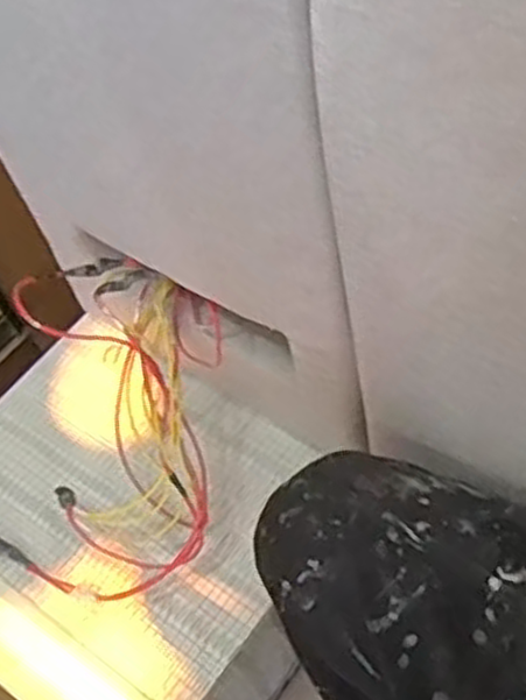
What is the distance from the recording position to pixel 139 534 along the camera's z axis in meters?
0.754

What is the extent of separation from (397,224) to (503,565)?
8.66 inches

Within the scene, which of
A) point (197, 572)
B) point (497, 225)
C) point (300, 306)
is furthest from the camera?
point (197, 572)

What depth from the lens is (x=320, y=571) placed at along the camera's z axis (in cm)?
55.1

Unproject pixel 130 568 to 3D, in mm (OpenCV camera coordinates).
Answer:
(-108, 183, 738)

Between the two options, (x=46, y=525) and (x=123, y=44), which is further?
(x=46, y=525)

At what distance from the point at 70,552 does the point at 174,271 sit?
0.267 m

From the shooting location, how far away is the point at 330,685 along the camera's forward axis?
0.573 meters

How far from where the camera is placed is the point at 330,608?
1.800 feet

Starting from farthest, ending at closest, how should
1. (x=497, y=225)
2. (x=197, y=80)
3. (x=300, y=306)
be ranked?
(x=300, y=306)
(x=197, y=80)
(x=497, y=225)

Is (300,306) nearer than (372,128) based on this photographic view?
No

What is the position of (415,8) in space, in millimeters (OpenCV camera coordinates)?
(61, -135, 334)

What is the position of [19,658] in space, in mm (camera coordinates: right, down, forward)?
(-192, 248, 719)

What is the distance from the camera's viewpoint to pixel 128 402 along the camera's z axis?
0.789 m

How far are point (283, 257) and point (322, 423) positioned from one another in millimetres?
219

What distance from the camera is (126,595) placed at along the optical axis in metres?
0.725

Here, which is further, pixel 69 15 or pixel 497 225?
pixel 69 15

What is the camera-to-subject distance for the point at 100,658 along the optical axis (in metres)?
0.710

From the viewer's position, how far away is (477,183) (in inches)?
15.07

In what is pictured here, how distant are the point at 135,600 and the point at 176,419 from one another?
0.152m

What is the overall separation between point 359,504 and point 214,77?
10.97 inches

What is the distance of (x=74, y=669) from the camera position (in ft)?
2.324

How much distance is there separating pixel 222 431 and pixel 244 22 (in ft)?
1.515
